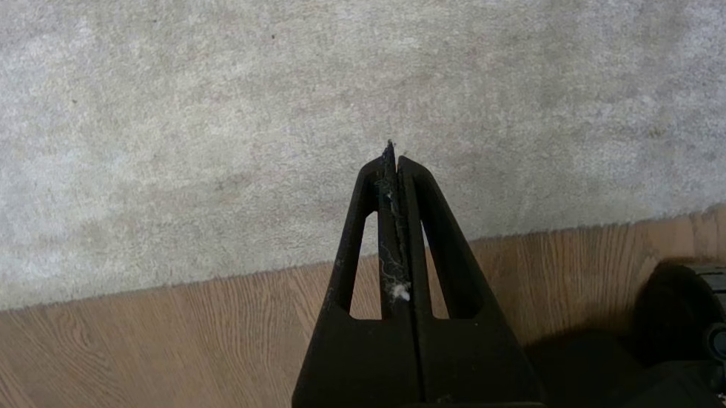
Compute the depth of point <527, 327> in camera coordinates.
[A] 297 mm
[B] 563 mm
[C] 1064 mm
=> B
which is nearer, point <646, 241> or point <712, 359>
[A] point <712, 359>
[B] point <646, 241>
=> A
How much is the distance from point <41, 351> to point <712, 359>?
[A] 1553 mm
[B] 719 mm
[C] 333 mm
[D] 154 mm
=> B
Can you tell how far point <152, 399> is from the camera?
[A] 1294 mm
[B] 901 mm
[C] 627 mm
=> C
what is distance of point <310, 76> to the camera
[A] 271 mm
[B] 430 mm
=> B
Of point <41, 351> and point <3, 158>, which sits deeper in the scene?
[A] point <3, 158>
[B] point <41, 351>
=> B
